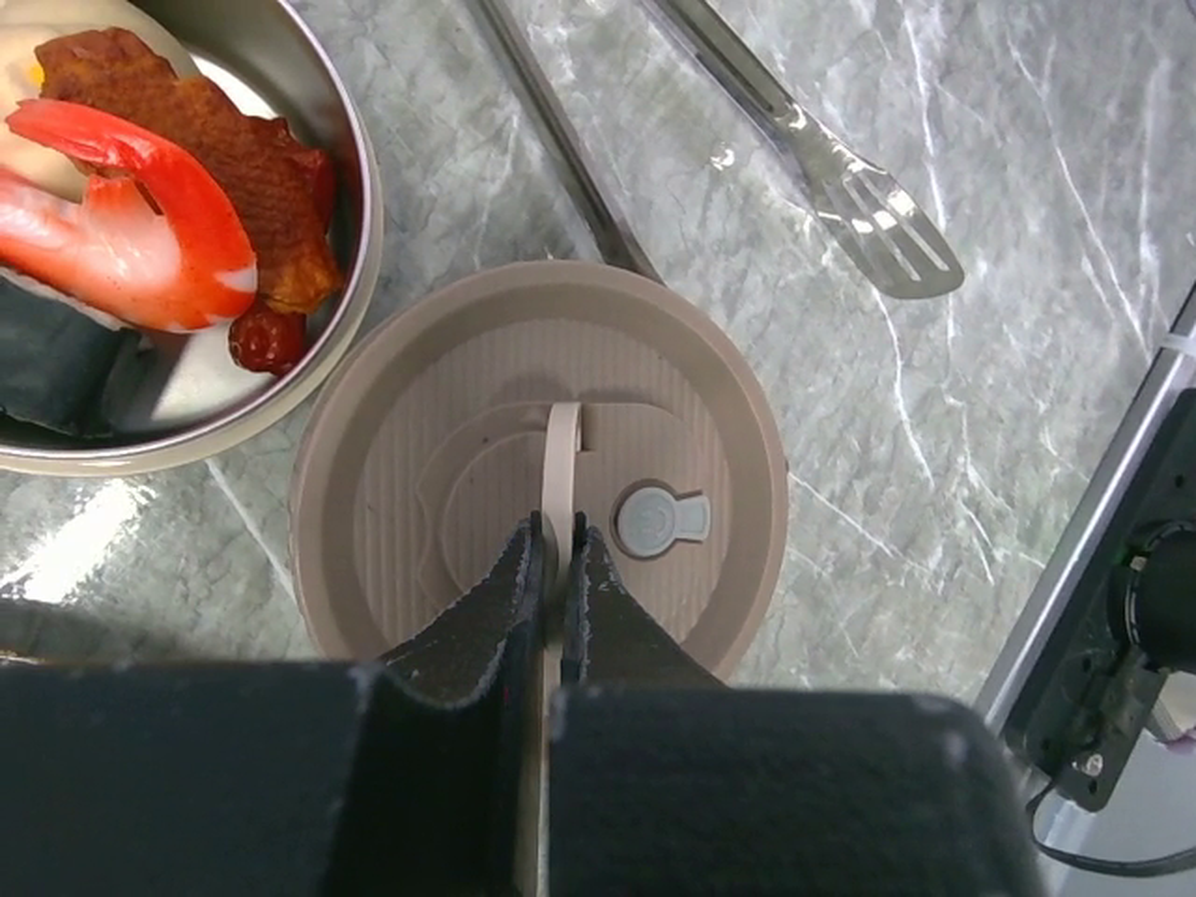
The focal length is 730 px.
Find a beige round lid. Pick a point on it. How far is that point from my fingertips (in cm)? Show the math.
Where the fingertips would meet: at (566, 540), depth ≈ 14.9 cm
Beige round lid: at (421, 456), depth ≈ 15.5 cm
Ahead = object depth − fingertip depth = 15.5 − 14.9 = 0.6 cm
Right of the fingertips ≈ -3.1 cm
Down from the fingertips ≈ -1.7 cm
Straight-line distance = √(ahead² + right² + down²) = √(0.6² + (-3.1)² + (-1.7)²) = 3.6 cm
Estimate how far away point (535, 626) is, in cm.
9.1
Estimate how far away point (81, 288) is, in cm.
14.3
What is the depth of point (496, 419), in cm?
15.9
